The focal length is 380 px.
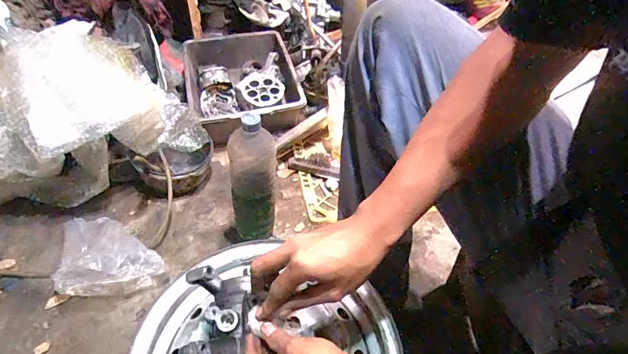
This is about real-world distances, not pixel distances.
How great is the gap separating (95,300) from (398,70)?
0.66 metres

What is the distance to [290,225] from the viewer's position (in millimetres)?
846

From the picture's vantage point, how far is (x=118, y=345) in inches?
25.15

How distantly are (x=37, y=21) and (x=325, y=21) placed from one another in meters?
0.82

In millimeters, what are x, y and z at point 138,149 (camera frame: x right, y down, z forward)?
(-395, -61, 836)

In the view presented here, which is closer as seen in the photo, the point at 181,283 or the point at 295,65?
the point at 181,283

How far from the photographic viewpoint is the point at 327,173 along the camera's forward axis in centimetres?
95.5

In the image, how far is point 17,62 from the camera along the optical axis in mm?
683

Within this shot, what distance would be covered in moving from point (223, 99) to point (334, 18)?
50.3cm

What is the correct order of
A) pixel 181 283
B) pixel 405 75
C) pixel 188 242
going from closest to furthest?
1. pixel 405 75
2. pixel 181 283
3. pixel 188 242

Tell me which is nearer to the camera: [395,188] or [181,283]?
[395,188]

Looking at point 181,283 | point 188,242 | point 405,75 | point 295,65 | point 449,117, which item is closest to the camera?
point 449,117

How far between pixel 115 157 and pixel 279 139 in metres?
0.38

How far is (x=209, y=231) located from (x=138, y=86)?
1.198 ft

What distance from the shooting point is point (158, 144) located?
86.3 cm

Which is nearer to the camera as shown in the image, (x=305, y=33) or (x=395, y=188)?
(x=395, y=188)

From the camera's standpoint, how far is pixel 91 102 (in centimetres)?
73.0

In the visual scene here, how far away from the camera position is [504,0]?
1.26m

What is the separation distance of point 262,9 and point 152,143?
59.2 cm

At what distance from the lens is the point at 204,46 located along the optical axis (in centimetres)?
117.6

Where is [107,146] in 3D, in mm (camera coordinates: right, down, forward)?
(-438, -65, 788)

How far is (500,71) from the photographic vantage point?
0.35m

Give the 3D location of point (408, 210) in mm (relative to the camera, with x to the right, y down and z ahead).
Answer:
(94, 33, 383)
